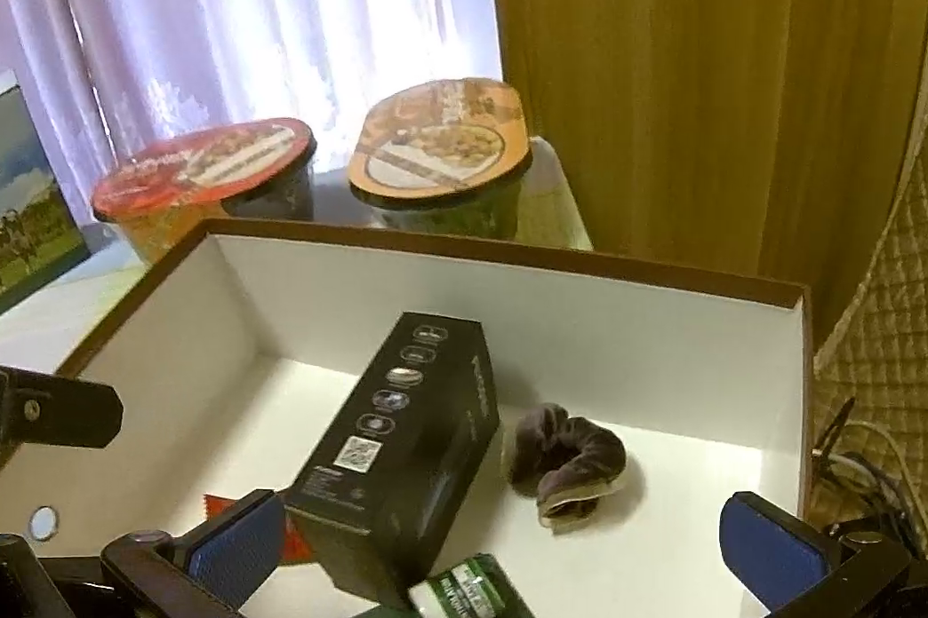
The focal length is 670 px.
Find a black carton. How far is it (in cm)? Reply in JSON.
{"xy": [383, 482], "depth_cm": 26.0}
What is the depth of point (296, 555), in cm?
31.4
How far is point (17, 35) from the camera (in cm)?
107.9
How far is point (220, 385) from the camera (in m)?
0.403
